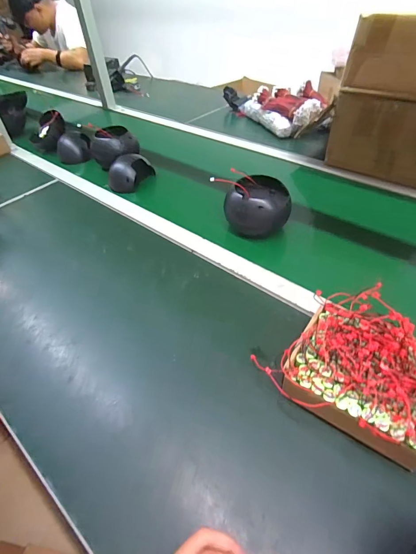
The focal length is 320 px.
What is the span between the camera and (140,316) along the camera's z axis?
0.521 meters

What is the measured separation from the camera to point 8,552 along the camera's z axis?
2.376ft

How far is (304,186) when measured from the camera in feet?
3.110

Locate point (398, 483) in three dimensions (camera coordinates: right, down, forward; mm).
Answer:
(198, 215, 336)

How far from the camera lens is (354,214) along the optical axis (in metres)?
0.909

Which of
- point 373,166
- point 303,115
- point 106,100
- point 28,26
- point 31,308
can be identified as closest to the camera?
point 31,308

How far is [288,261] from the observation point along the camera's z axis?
91.8cm

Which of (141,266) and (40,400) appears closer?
(40,400)

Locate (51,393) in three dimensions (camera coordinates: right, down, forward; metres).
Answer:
(-0.215, 0.161, 0.442)

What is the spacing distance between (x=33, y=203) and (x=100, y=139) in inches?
9.62

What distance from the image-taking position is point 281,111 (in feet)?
3.284

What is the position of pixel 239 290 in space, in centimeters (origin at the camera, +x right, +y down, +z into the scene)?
(5.5, 2.3, 56.1)

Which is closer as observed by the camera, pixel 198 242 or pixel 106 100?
pixel 198 242

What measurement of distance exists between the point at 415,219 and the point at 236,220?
1.662ft

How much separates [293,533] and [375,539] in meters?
0.078

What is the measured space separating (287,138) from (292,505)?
96.0 cm

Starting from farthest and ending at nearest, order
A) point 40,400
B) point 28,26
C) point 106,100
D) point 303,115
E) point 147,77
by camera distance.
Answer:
1. point 28,26
2. point 147,77
3. point 106,100
4. point 303,115
5. point 40,400

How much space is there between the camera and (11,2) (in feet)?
5.792

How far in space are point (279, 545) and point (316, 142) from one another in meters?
1.009

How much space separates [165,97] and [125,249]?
1.087 meters

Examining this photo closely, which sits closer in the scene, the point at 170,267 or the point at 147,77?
the point at 170,267

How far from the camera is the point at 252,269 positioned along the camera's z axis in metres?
0.596

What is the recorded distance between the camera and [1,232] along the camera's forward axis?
0.775 meters
